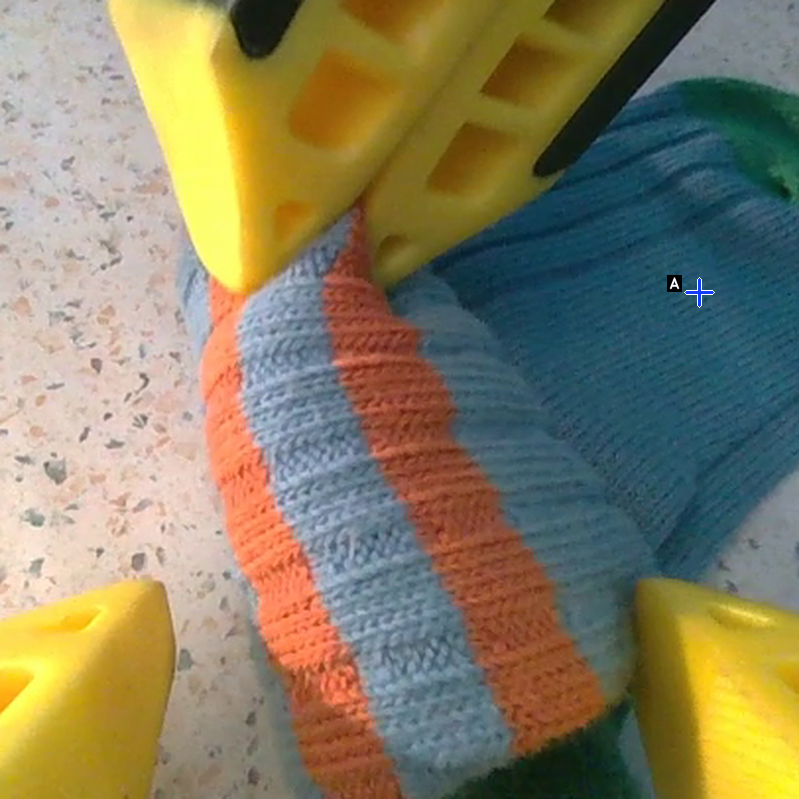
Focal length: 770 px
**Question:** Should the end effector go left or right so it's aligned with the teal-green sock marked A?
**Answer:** right

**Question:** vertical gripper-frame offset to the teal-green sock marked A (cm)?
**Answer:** up 0.8 cm

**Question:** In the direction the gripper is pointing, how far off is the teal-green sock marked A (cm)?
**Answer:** approx. 8.3 cm

